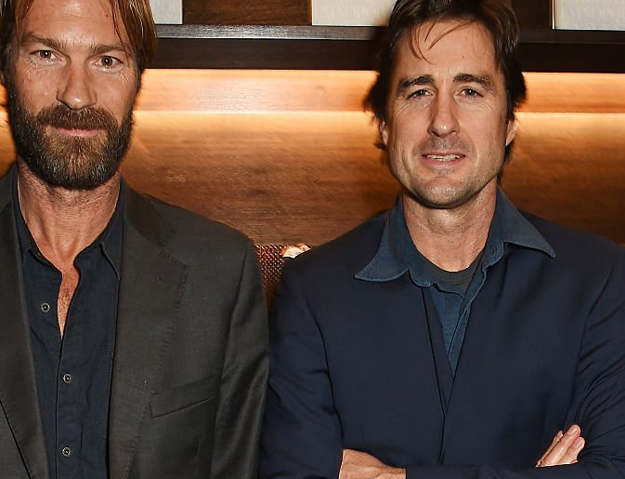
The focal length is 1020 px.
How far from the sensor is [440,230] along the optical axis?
2.03 meters

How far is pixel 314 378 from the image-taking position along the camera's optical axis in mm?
1931

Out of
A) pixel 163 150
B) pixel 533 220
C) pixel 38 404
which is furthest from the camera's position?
pixel 163 150

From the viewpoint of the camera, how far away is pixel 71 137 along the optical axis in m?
1.84

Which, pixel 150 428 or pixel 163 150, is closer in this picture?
pixel 150 428

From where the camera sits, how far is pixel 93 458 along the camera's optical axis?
5.85ft

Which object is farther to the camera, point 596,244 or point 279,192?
point 279,192

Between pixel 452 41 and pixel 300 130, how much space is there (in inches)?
31.0

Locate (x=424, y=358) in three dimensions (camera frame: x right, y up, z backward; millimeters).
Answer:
(209, -222, -1906)

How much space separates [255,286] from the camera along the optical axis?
1.99 m

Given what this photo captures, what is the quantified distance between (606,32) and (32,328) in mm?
1513

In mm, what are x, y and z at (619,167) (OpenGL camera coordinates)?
(854, 198, -2894)

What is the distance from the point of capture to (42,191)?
6.29 feet

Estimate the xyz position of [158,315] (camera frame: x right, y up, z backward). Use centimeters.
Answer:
(-28, -14, -185)

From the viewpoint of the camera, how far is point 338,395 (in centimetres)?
193

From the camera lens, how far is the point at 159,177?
270 centimetres

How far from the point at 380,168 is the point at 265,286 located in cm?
50

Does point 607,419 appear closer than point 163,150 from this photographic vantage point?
Yes

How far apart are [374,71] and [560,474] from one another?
1084mm

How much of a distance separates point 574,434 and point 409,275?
1.39 feet

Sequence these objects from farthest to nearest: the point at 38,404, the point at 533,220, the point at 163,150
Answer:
the point at 163,150, the point at 533,220, the point at 38,404

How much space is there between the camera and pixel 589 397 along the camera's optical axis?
6.28ft

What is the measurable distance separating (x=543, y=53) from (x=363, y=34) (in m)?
0.45
